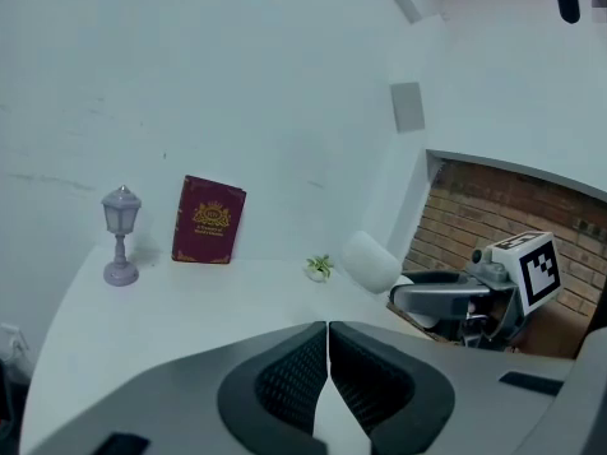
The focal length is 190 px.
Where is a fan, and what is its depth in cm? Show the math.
Position in the image: (367, 259)
Edges: (344, 243), (393, 284)
Span in pixels = sqrt((393 - 344)^2 + (284 - 243)^2) = 64 px
True span: about 6.6 cm
Depth = focal length * true span / span in pixels = 190 * 6.6 / 64 = 19.6 cm
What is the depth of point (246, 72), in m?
0.410
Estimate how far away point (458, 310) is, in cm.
15.6
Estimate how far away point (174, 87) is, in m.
0.324
